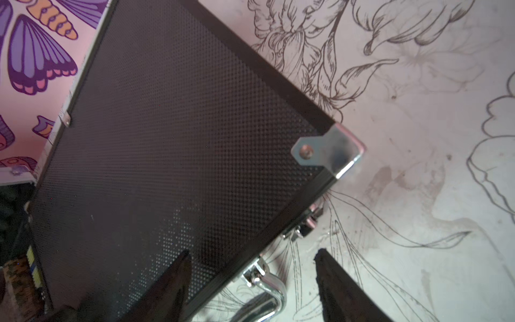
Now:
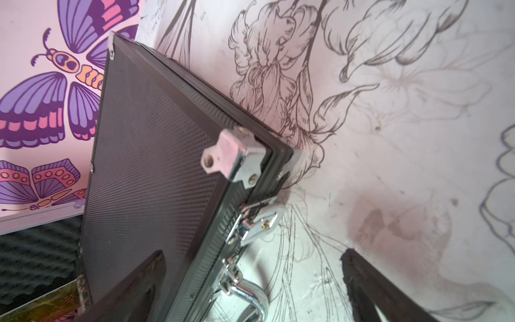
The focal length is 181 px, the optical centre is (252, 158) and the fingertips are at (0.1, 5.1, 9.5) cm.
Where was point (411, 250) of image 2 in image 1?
[412, 198]
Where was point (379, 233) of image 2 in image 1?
[386, 186]
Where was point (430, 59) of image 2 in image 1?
[442, 43]
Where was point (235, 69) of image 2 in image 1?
[254, 32]
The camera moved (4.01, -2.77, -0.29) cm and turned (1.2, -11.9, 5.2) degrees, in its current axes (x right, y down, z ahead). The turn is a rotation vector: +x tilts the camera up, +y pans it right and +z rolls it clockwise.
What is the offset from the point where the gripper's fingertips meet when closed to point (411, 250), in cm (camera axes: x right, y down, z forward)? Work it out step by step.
Match in image 1: (412, 198)
Lens distortion: small
Without the rotation = (412, 198) rotated by (-1.2, 11.9, -5.2) degrees = (501, 192)
Shift in x = 501 - 411 = 90 px
Pixels from centre = 501 - 252 = 249 px
Depth = (focal length * move right - pixels from centre * move ahead) / shift = (181 * 4.01 - 249 * (-0.29)) / 90 = (725.81 - (-72.21)) / 90 = 798.02 / 90 = 8.9 cm
Right of the camera: about 7.8 cm
Down from the camera: about 4.2 cm
Offset = (right, down, depth) - fingertips = (7.8, 4.2, 8.9) - (0.1, 5.1, 9.5) = (7.7, -0.9, -0.6) cm
Would the fingertips close on that exact spot? no
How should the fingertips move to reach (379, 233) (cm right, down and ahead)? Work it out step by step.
Match in image 1: (386, 186)
Lens distortion: small
Without the rotation = (386, 186) rotated by (-1.2, 11.9, -5.2) degrees = (459, 179)
Shift in x = 459 - 379 = 80 px
Pixels from centre = 459 - 252 = 207 px
Depth = (focal length * move right - pixels from centre * move ahead) / shift = (181 * 4.01 - 207 * (-0.29)) / 80 = (725.81 - (-60.03)) / 80 = 785.84 / 80 = 9.8 cm
Right of the camera: about 6.9 cm
Down from the camera: about 3.8 cm
Offset = (right, down, depth) - fingertips = (6.9, 3.8, 9.8) - (0.1, 5.1, 9.5) = (6.8, -1.3, 0.3) cm
Would the fingertips close on that exact spot? no
